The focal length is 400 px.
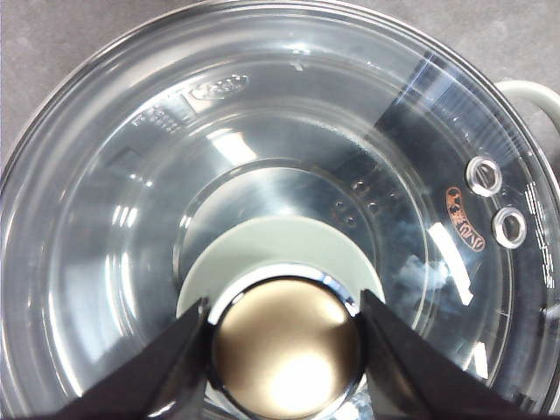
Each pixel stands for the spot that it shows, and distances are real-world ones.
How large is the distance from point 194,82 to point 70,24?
0.18 meters

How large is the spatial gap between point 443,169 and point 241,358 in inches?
5.53

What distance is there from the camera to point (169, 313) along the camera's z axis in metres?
0.24

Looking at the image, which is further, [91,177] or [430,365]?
[91,177]

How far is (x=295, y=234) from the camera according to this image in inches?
5.62

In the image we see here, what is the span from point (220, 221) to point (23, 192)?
122mm

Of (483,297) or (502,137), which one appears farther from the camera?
(483,297)

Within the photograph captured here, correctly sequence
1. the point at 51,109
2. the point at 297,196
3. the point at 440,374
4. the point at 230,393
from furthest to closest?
the point at 297,196 → the point at 51,109 → the point at 230,393 → the point at 440,374

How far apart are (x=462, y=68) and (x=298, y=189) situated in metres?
0.13

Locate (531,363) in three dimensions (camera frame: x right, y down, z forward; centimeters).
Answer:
(10.5, 6.7, 17.4)

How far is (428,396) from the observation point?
7.5 centimetres

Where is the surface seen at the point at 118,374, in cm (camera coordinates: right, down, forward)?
(-3.6, 3.4, 8.3)

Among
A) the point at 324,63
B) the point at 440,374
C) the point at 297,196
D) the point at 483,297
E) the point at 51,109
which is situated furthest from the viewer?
the point at 297,196

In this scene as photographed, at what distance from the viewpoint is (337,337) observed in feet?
0.35

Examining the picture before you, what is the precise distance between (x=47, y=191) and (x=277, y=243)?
10.1cm

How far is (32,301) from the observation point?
16.7 cm

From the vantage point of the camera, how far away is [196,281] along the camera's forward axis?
0.14m

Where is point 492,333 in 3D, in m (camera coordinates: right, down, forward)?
(0.095, 0.059, 0.189)

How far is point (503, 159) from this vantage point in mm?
173

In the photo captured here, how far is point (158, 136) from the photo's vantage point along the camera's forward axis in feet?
0.63

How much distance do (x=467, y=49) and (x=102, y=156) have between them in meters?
0.27

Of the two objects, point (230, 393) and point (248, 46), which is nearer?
point (230, 393)

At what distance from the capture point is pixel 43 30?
29.0cm
